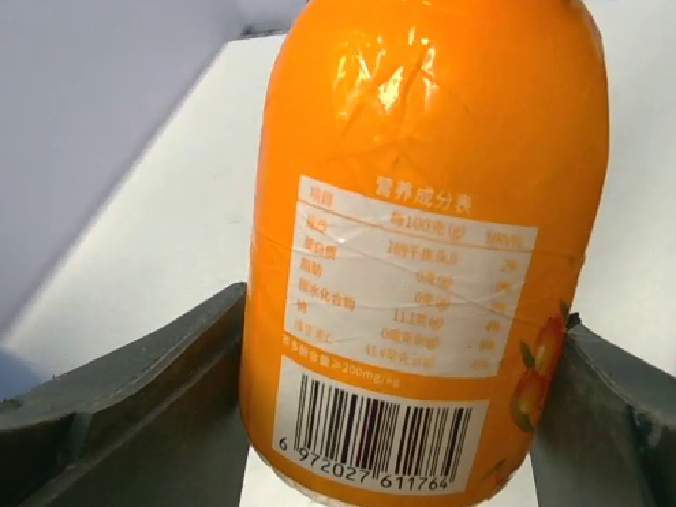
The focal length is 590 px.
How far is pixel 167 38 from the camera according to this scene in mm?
858

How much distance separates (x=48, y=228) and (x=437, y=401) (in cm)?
76.1

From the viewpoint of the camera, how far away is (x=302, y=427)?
3.98 inches

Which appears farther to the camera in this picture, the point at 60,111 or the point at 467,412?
the point at 60,111

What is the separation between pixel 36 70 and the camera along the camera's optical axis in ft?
2.376

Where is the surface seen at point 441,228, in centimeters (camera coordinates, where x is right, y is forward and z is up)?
(1.5, 8.4, 0.4)

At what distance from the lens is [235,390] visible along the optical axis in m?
0.123

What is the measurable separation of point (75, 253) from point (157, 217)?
12.0cm

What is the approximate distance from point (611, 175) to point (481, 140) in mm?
446

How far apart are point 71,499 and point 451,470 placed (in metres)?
0.057

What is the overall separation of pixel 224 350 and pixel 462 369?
49 millimetres

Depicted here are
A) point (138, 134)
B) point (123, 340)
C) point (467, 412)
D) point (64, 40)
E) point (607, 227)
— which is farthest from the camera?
point (138, 134)

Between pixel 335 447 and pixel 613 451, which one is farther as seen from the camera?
pixel 335 447

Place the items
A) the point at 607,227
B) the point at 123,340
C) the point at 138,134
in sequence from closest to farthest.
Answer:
the point at 607,227 < the point at 123,340 < the point at 138,134

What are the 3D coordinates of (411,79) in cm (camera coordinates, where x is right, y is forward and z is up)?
(1.0, 8.0, 2.4)

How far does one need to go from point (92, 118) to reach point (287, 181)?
773 mm

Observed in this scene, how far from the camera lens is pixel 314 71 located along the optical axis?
8.6cm

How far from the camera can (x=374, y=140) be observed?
3.24 inches

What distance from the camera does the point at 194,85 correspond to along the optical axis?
35.39 inches

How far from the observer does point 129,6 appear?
0.807 meters

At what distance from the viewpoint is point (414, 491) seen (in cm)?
9.9

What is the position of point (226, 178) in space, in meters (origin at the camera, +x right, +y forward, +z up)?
(-0.130, 0.720, 0.090)
